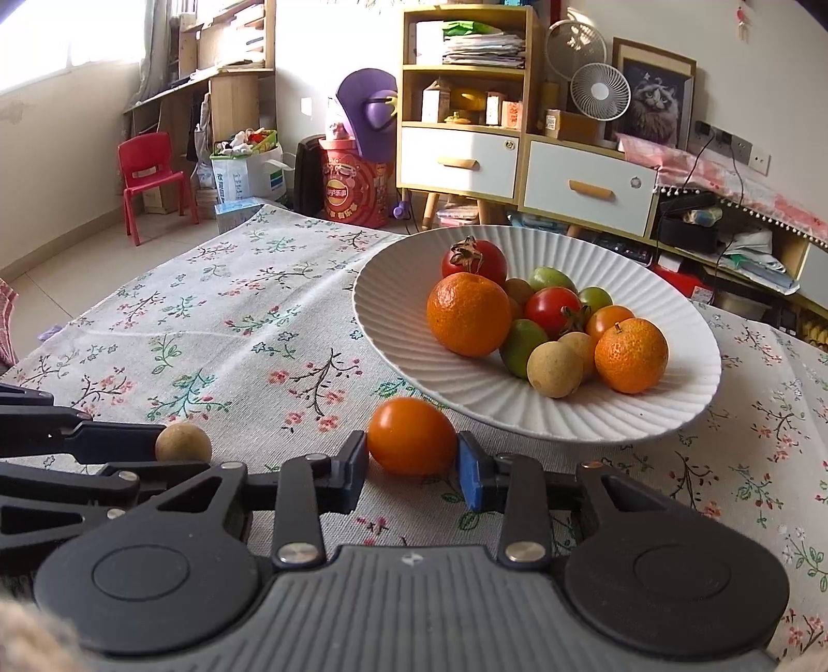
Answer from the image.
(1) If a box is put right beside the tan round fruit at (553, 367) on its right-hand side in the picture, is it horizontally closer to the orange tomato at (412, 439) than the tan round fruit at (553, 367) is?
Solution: No.
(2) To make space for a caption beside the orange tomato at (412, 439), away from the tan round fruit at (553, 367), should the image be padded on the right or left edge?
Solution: Left.
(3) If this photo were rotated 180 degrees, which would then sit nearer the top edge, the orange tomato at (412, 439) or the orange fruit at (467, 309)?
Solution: The orange tomato.
